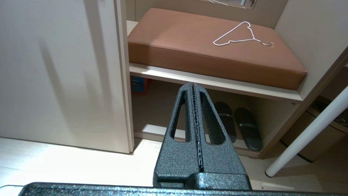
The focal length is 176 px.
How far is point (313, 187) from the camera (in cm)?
88.2
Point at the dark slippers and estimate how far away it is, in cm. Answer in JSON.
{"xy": [248, 127], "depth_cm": 93.8}
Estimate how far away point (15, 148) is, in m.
0.82
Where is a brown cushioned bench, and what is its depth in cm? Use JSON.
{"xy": [207, 51], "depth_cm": 64.0}
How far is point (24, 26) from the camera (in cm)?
47.1
